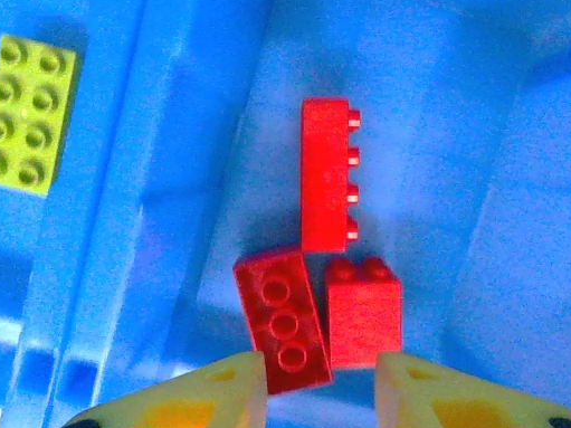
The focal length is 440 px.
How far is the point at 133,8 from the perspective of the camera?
10.1 cm

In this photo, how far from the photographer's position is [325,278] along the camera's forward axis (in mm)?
198

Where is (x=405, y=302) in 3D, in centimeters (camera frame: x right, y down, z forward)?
(6.1, 4.5, 21.9)

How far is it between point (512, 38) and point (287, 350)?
0.586 feet

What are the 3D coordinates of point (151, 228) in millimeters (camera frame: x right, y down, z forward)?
(-35, 4, 117)

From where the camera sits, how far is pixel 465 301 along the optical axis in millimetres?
207

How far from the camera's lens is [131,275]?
11.1cm

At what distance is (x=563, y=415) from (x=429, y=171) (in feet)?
0.53

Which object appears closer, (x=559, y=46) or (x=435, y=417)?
(x=435, y=417)

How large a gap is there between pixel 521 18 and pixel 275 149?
12.3 centimetres

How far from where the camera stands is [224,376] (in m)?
0.08

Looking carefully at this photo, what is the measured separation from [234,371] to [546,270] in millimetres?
129

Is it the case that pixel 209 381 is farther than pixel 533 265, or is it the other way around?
pixel 533 265

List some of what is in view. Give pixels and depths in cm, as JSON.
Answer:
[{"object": "green brick", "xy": [27, 111], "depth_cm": 19.1}]

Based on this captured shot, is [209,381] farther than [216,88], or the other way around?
[216,88]

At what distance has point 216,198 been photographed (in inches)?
7.92

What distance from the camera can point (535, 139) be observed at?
0.593 ft

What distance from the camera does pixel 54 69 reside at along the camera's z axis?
186 mm
